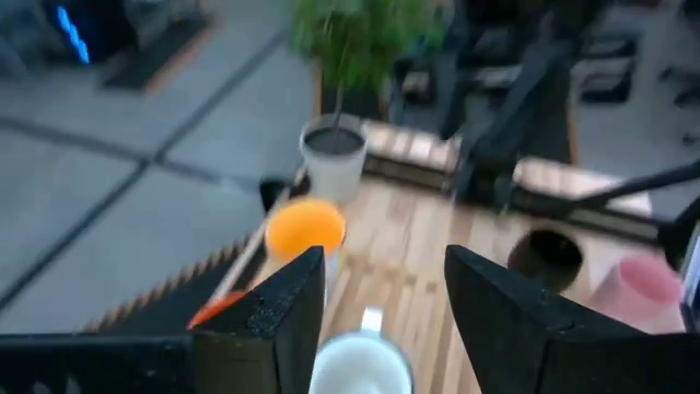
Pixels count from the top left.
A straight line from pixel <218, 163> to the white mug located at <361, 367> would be two hundred fourteen centimetres long.
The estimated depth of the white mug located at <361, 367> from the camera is twenty-eight centimetres.
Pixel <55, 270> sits one hundred sixty-six centimetres from the camera.
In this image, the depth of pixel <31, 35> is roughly two hundred eighty-nine centimetres.
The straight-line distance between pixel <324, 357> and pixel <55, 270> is one hundred ninety-seven centimetres.
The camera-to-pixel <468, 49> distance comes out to twenty-nine centimetres.
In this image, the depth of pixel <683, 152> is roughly two hundred thirty-one centimetres.
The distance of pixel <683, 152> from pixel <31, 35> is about four hundred ninety-seven centimetres.
